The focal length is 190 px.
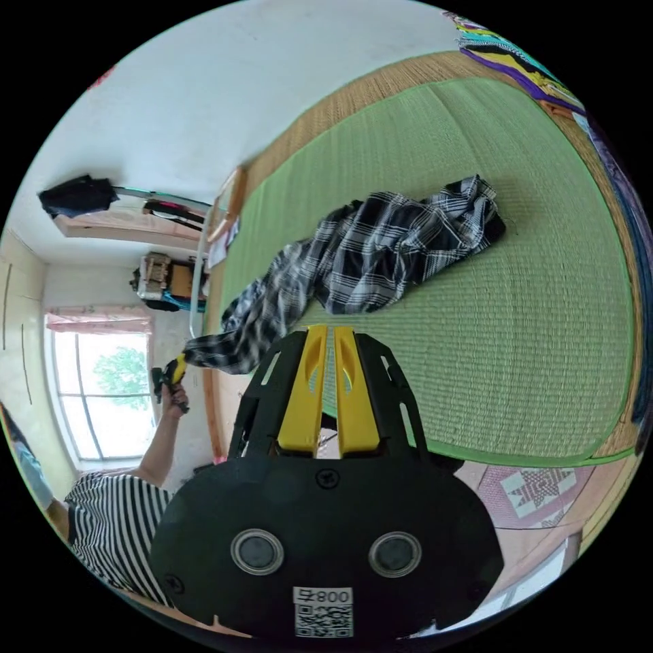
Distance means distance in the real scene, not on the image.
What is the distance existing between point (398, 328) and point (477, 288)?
0.424ft

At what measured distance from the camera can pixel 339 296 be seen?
36.0 centimetres

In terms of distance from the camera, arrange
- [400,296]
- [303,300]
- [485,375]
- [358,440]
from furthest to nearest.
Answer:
[303,300] → [400,296] → [485,375] → [358,440]

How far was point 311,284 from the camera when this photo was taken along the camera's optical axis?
41.1cm

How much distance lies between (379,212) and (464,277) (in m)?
0.18

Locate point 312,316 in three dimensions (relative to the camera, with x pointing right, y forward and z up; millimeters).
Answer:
(-39, 435, 36)

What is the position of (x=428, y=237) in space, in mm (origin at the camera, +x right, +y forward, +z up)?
(144, 240, 138)

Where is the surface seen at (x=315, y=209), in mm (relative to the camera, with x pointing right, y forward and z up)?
(-36, 426, 310)

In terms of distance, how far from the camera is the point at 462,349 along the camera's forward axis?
0.711 ft

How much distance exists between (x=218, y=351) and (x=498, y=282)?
0.79 metres

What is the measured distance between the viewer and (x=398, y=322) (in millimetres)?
284

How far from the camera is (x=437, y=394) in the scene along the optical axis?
23.4 centimetres

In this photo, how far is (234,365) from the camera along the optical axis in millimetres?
650

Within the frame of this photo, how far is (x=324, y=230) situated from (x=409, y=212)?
0.622 ft

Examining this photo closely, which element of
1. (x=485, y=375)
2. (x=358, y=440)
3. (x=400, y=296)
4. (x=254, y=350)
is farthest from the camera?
(x=254, y=350)

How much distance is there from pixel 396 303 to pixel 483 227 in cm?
17.3

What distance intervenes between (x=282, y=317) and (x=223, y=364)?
0.36 m

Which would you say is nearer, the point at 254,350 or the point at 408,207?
the point at 408,207

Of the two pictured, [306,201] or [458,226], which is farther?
[306,201]

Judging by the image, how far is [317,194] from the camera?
0.42 m

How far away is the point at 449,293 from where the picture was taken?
23.1 cm

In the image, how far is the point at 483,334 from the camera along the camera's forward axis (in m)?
0.20

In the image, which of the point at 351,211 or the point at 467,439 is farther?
the point at 351,211
